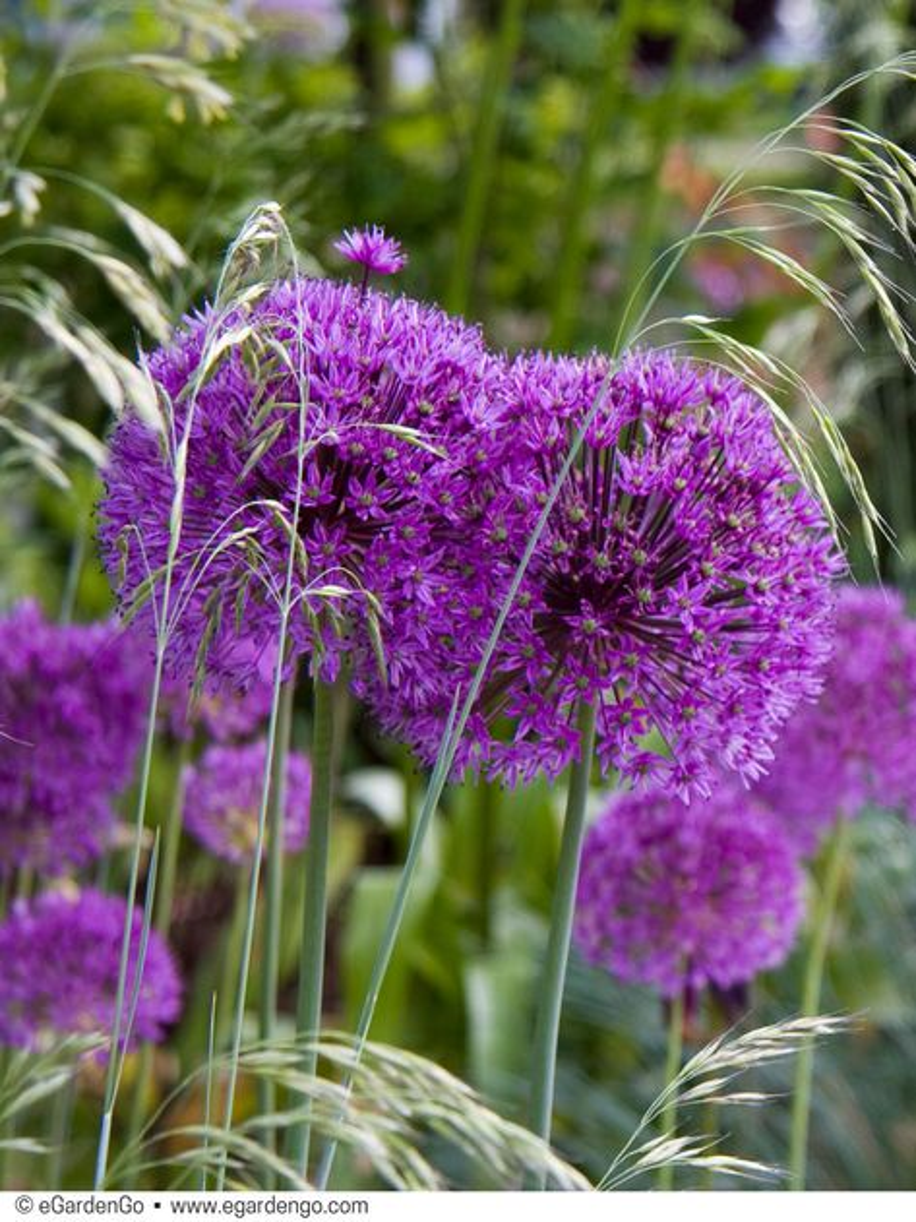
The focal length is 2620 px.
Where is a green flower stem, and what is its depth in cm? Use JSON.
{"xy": [274, 909], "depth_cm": 72.6}
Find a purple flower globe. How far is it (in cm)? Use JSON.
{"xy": [641, 581], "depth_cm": 62.6}
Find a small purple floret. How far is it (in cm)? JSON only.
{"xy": [372, 250], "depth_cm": 63.4}
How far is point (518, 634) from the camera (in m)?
0.625
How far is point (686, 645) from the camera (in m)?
0.629
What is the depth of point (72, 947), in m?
0.808
